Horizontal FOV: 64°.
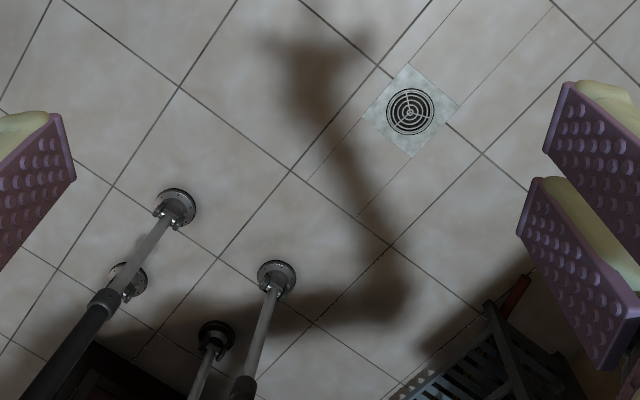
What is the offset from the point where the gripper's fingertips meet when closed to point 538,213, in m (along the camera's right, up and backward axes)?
(0.059, -0.014, -0.001)

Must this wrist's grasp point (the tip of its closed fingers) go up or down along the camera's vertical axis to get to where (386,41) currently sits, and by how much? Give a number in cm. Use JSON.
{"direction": "up", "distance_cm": 30.8}

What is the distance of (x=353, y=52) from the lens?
105.3cm

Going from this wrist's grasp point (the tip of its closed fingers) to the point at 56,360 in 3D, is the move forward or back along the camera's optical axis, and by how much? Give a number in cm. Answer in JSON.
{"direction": "forward", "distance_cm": 59.8}

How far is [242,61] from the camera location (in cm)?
107.5

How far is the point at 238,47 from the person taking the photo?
1064 mm

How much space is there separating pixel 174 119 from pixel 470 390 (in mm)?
972

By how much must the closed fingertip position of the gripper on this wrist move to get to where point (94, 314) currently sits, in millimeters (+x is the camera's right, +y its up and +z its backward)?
(-357, -194, -695)

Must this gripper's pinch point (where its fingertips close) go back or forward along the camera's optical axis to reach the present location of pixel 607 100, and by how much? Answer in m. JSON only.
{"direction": "back", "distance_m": 0.021}

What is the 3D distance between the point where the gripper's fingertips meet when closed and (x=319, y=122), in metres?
1.000

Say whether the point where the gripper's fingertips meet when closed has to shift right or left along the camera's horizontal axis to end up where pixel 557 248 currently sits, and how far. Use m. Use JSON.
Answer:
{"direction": "right", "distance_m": 0.059}

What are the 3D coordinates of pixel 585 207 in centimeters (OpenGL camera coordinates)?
(6.3, -0.2, -12.2)

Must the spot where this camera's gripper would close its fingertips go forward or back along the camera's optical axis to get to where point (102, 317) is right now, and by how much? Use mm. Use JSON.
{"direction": "forward", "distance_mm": 704}

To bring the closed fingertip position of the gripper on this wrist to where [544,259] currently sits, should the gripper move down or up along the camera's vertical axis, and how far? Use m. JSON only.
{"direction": "down", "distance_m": 0.026}

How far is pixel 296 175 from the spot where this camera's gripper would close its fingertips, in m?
1.045

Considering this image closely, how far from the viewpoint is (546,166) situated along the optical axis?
1123 mm

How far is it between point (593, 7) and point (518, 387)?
0.748 metres

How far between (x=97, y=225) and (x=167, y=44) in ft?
1.593

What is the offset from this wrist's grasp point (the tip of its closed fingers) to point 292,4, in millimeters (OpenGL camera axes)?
(-51, 376, -893)

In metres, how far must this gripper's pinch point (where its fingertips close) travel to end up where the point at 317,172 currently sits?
1.037
